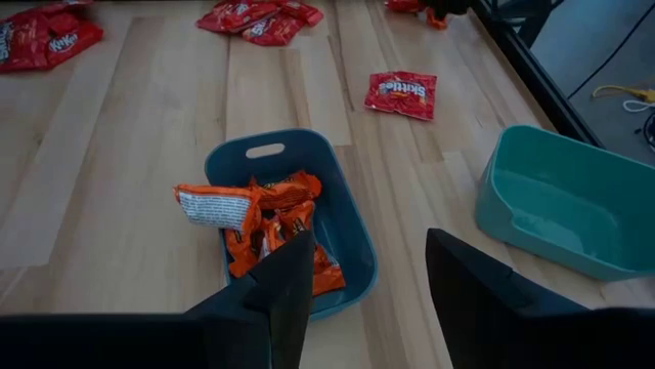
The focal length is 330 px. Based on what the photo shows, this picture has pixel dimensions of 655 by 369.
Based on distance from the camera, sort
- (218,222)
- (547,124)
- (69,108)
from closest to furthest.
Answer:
(218,222)
(69,108)
(547,124)

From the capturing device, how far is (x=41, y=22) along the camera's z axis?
0.402 m

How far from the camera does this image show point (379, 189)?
0.332 meters

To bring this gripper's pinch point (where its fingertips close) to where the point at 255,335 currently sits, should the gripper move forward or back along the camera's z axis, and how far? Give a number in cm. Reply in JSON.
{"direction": "back", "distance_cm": 5.4}

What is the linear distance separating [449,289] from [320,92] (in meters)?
0.353

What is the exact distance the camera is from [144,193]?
1.022 ft

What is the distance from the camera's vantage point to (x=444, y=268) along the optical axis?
0.086 meters

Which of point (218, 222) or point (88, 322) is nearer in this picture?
point (88, 322)

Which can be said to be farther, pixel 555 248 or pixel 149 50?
pixel 149 50

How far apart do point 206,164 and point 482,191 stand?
23.8 cm

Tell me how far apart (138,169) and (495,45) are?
0.500 m

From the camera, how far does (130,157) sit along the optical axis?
13.15 inches

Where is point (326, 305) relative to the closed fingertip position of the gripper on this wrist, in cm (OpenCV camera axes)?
(-1.3, 7.5, 15.4)

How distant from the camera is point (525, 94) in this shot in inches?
16.96

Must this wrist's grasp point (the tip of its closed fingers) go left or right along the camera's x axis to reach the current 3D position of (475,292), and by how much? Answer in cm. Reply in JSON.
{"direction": "right", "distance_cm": 2.1}

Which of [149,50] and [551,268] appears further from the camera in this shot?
[149,50]

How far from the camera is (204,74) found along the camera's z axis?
16.18 inches

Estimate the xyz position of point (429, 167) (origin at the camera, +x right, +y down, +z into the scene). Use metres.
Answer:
(0.104, -0.020, 0.352)

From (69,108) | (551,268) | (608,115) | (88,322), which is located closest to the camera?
(88,322)

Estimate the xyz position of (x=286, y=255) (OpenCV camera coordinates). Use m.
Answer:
(-0.011, 0.018, 0.086)

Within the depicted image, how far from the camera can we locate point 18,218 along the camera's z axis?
29.0 cm

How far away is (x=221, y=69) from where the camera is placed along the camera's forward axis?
41.8 centimetres

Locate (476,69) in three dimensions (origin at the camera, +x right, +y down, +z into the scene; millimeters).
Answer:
(199, -161, 453)

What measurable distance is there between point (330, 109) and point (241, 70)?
12.9 cm

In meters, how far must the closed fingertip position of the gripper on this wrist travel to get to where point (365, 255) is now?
0.134

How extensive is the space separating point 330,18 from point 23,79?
396 mm

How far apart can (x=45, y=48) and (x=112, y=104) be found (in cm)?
12.1
